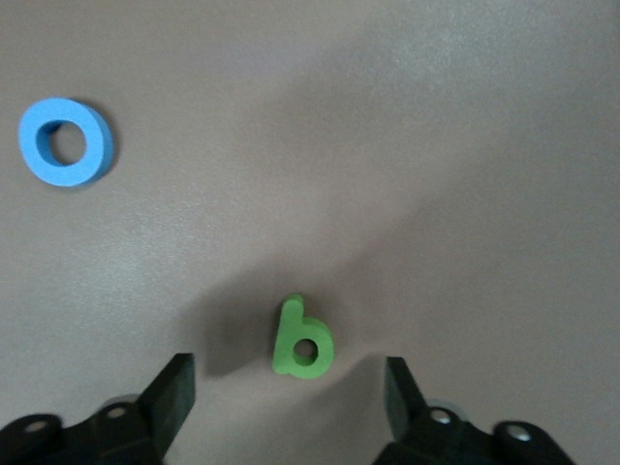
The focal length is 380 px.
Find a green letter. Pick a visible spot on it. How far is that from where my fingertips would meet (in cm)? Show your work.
Where the fingertips would meet: pixel (289, 378), depth ≈ 16.4 cm
Green letter: pixel (295, 328), depth ≈ 15.2 cm
Forward = object depth - fingertip depth = 15.2 - 16.4 = -1.2 cm
Right of the fingertips ≈ 0.3 cm
Down from the fingertips ≈ -2.5 cm
Distance = √(forward² + right² + down²) = √((-1.2)² + 0.3² + (-2.5)²) = 2.8 cm
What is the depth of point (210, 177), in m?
0.15
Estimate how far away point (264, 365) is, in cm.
16.5
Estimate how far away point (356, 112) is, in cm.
14.8
